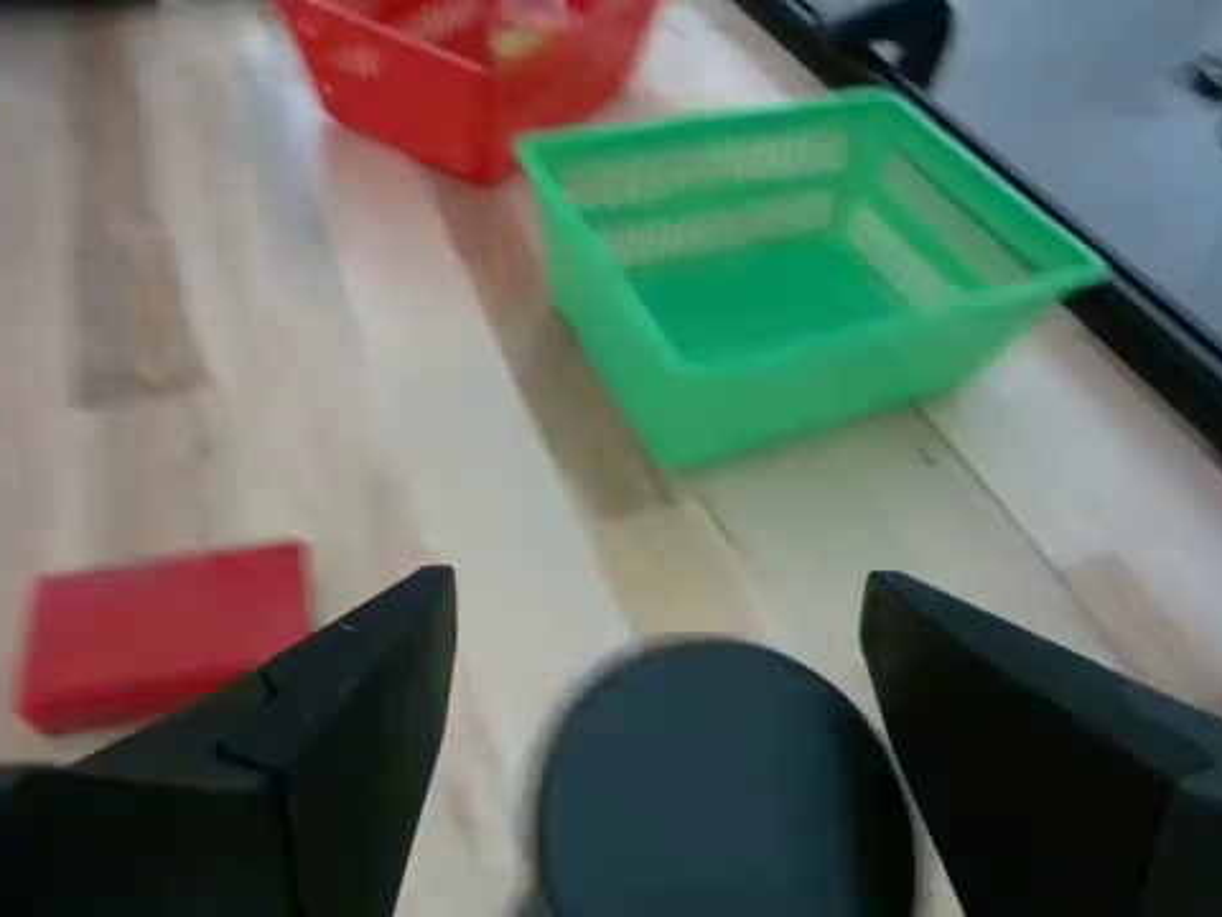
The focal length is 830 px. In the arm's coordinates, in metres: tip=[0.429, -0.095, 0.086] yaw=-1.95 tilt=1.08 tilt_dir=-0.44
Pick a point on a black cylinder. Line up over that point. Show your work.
Black cylinder: pixel (716, 780)
Spot straight below the gripper: (586, 841)
Offset right in the picture ≈ 0.003 m
Offset up in the picture ≈ -0.025 m, ignoring height (the point only appears above the landing spot because of the viewpoint)
Picture right, in the arm's axes = (cos(yaw), sin(yaw)) = (cos(-1.95), sin(-1.95)) = (-0.370, -0.929)
Picture up, in the arm's axes = (-sin(yaw), cos(yaw)) = (0.929, -0.370)
Move = offset right × picture right + offset up × picture up = 0.003 × (-0.370, -0.929) + (-0.025) × (0.929, -0.370) = (-0.024, 0.006) m
Target = tip + move = (0.429, -0.095) + (-0.024, 0.006) = (0.405, -0.089) m
Length of the move = √((-0.024)² + 0.006²) = 0.025 m
Lined up already (within 0.02 m)? 0.025 ≥ 0.02, so no
